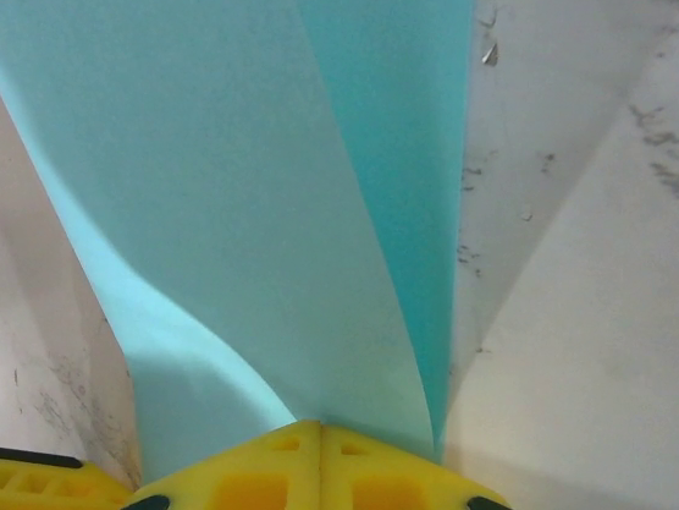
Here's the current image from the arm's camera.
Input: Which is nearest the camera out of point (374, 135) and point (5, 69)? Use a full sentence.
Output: Measured from the camera, the closer of point (374, 135) and point (5, 69) is point (374, 135).
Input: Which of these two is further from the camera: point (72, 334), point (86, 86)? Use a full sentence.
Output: Of the pair point (72, 334) and point (86, 86), the one farther out is point (72, 334).
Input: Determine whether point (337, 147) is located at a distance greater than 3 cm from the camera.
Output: yes
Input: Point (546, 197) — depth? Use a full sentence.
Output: The range from the camera to point (546, 197) is 5.3 cm.
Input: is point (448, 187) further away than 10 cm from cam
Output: no
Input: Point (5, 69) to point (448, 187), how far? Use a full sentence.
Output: A string stretched from point (5, 69) to point (448, 187) would measure 12.7 cm.
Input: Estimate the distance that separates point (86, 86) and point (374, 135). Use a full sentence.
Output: Going straight from point (86, 86) to point (374, 135) covers 7.6 cm.
